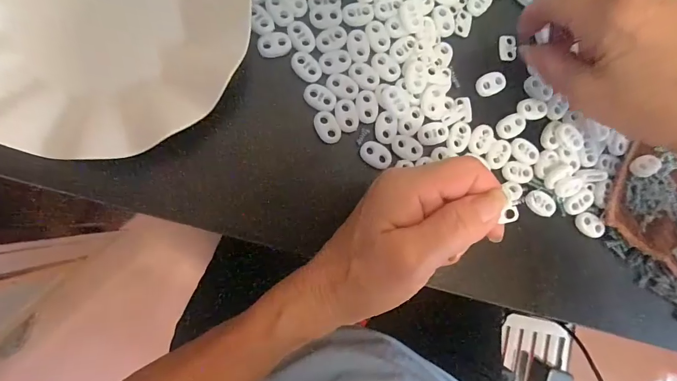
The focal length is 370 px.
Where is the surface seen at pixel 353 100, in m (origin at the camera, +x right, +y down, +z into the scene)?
(0.010, -0.061, 0.253)

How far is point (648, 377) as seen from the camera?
1.16 m

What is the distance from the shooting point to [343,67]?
25.5cm

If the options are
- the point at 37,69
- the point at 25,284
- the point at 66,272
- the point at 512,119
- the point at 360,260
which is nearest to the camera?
the point at 360,260

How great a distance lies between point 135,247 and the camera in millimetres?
940

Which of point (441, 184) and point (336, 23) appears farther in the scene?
point (336, 23)

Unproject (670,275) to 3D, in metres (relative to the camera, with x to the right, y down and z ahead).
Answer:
(0.247, 0.063, 0.276)

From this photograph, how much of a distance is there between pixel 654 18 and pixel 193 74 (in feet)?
0.86

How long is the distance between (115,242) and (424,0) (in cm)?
91.5

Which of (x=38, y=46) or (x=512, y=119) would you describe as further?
(x=512, y=119)

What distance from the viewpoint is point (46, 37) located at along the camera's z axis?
0.23m

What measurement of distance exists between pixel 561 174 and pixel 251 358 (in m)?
0.24

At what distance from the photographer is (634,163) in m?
0.28

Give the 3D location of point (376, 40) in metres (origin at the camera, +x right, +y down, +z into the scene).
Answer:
(0.026, -0.104, 0.259)

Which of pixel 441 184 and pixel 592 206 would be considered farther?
pixel 592 206

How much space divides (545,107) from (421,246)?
0.576ft

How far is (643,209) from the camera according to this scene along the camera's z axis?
0.28m

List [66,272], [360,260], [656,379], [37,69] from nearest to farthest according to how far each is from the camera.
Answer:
[360,260], [37,69], [66,272], [656,379]

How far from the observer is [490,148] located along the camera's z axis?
0.27 meters

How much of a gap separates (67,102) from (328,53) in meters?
0.16

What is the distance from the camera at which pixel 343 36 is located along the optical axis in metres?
0.26

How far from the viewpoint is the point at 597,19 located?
0.648 feet

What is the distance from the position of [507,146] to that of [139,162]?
244 millimetres
